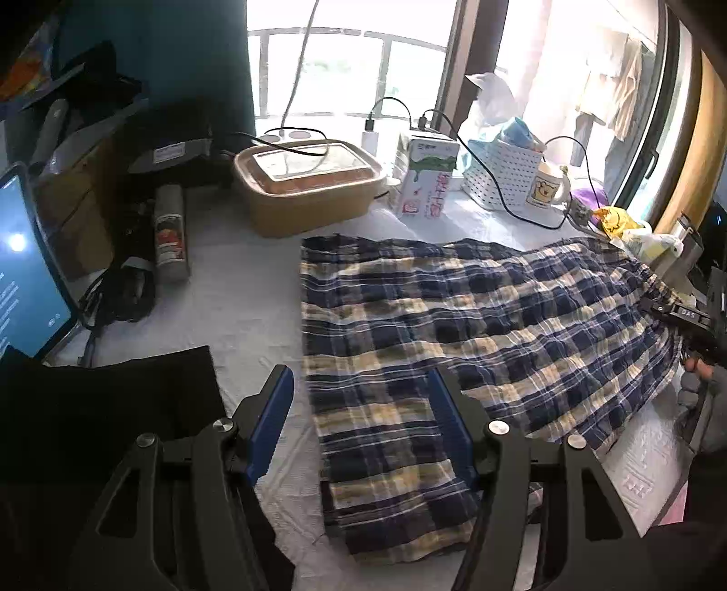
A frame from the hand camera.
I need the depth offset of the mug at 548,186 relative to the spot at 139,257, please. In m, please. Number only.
0.162
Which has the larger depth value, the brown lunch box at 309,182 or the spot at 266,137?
spot at 266,137
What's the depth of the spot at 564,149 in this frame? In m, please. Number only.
1.450
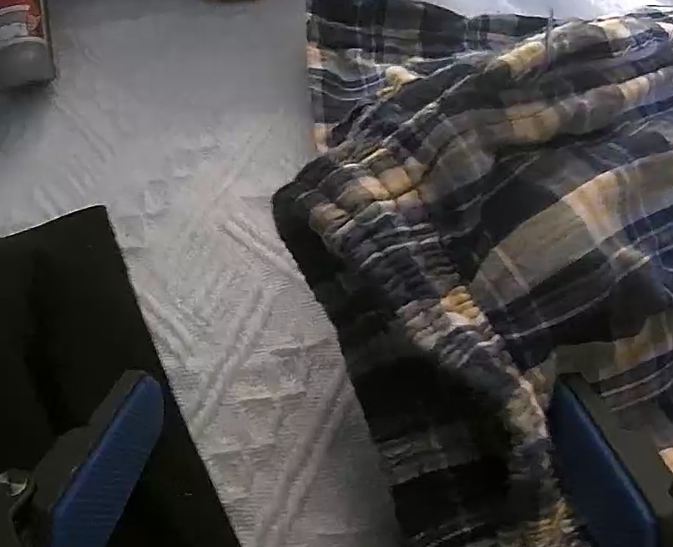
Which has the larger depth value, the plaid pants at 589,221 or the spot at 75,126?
spot at 75,126
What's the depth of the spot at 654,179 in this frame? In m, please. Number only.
0.111
